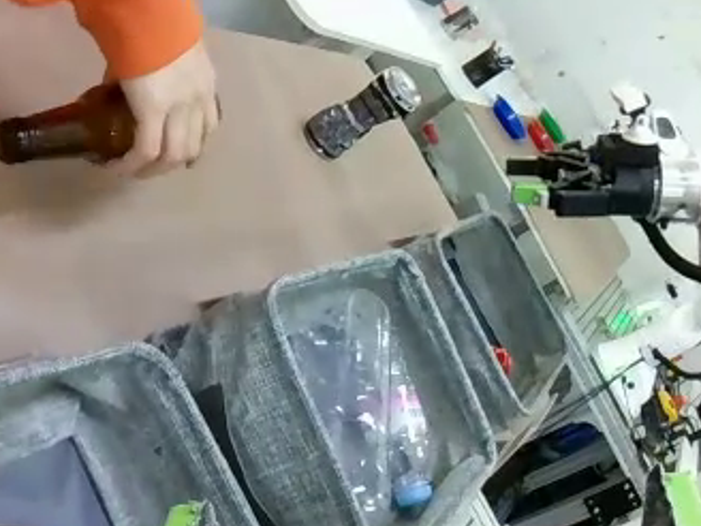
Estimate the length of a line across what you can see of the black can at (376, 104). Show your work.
Real span ≈ 13.8 cm
Endpoints: (313, 145), (414, 81)
Span in pixels = √((414 − 313)² + (145 − 81)²) = 120 px
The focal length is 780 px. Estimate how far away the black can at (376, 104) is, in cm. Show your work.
Depth = focal length × real span / span in pixels = 780 × 13.8 / 120 = 89.7 cm
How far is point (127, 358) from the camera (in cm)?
43.3
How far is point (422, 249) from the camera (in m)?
0.805
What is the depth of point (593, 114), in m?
3.213
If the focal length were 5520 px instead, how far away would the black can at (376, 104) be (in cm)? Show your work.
Depth = focal length × real span / span in pixels = 5520 × 13.8 / 120 = 634.8 cm
